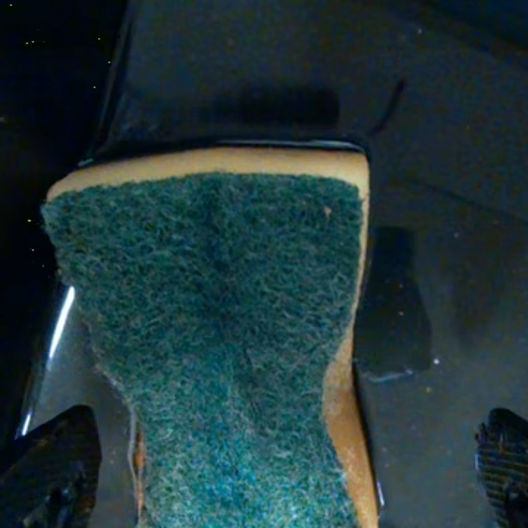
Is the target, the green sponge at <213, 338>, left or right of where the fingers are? Left
